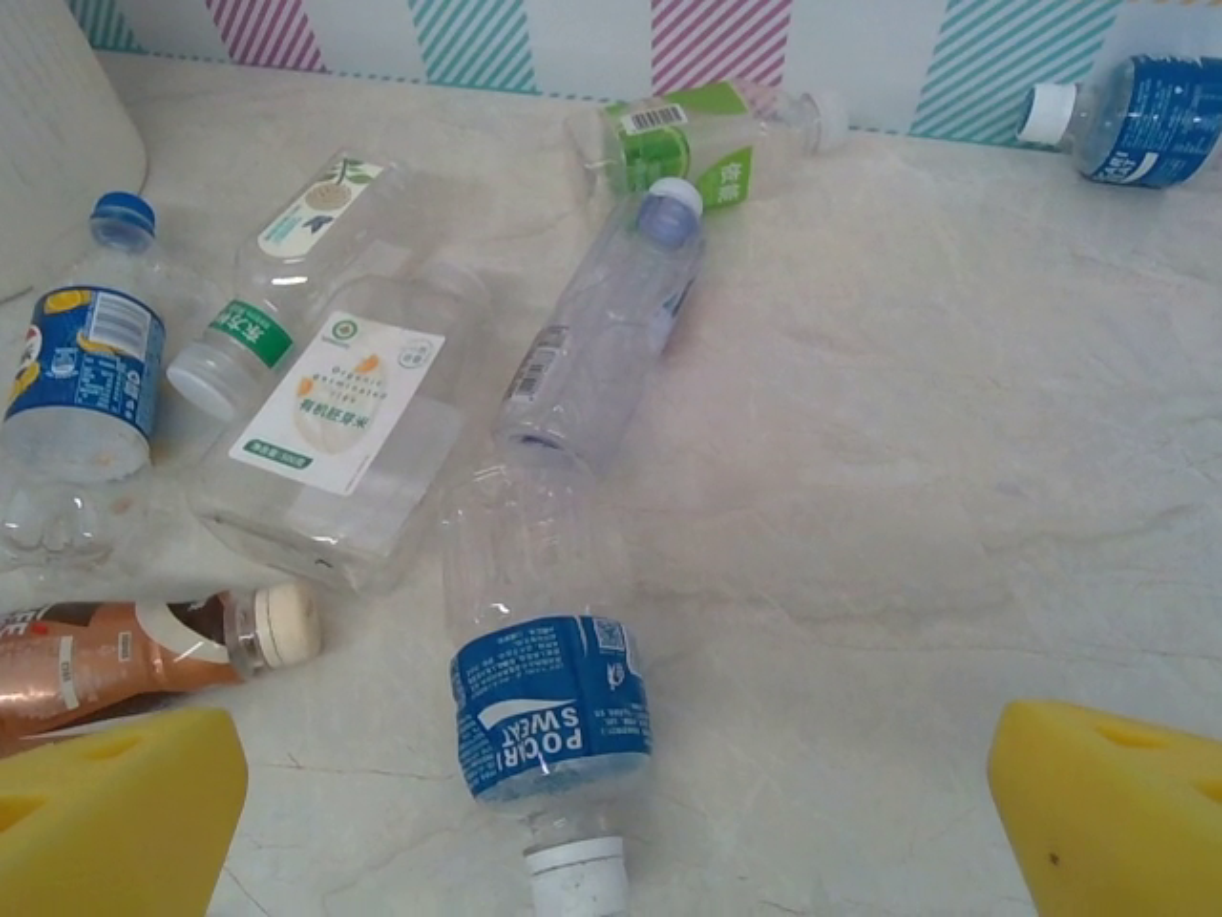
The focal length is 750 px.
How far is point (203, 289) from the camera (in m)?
0.441
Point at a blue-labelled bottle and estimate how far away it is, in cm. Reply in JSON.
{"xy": [1146, 115], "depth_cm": 39.0}
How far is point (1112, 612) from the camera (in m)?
0.301
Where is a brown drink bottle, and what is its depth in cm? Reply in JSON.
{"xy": [113, 650], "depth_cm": 27.2}
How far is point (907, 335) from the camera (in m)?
0.386
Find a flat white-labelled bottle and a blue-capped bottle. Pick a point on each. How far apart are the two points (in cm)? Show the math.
Flat white-labelled bottle: pixel (342, 413), depth ≈ 31.8 cm
Blue-capped bottle: pixel (86, 373), depth ≈ 33.5 cm
Gap in the image plane ≈ 12.4 cm
Depth gap = 33.5 − 31.8 = 1.7 cm
Straight-line distance = √(gap in the image plane² + depth gap²) = √(12.4² + 1.7²) = 12.5 cm
